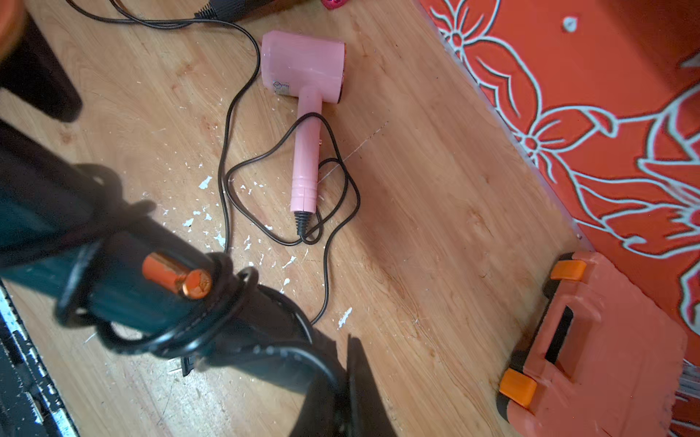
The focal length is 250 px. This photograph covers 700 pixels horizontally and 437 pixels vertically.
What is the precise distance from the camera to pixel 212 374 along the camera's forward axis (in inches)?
11.47

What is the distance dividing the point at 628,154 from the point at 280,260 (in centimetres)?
52.5

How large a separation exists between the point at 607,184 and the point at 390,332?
419 mm

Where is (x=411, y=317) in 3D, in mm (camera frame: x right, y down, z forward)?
(99, 139, 350)

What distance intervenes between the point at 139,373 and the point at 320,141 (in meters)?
0.34

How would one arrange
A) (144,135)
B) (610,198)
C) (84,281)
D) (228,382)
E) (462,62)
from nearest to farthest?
(84,281)
(228,382)
(144,135)
(610,198)
(462,62)

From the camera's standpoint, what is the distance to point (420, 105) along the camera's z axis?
1.403 ft

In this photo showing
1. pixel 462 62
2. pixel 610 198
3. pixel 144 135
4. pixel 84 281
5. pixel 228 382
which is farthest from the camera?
pixel 462 62

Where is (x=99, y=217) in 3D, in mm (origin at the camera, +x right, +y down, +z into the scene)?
(-73, 1, 74)

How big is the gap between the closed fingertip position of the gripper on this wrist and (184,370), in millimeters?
277

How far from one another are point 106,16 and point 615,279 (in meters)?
0.83

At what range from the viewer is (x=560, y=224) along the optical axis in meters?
0.43

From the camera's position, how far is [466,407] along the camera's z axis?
1.112ft

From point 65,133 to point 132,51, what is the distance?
0.458 ft

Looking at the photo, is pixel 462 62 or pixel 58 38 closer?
pixel 58 38

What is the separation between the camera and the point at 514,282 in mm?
392

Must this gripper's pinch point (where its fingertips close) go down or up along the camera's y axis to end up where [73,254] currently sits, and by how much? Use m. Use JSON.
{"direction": "up", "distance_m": 0.040}

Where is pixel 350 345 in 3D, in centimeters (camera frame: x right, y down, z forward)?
(0.3, 4.7, 9.3)

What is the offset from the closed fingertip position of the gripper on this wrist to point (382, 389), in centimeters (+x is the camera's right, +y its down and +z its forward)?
(5.3, 16.7, 22.8)

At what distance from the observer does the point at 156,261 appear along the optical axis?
83 millimetres

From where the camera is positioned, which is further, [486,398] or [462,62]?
[462,62]

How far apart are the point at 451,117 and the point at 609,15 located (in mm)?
205

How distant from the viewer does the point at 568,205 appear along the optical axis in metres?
0.46

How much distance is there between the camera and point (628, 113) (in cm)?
33.8

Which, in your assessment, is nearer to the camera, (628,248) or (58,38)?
(58,38)

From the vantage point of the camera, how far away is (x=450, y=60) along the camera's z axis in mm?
461

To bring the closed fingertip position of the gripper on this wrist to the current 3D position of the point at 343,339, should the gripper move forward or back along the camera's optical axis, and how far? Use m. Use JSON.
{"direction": "forward", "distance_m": 0.231}
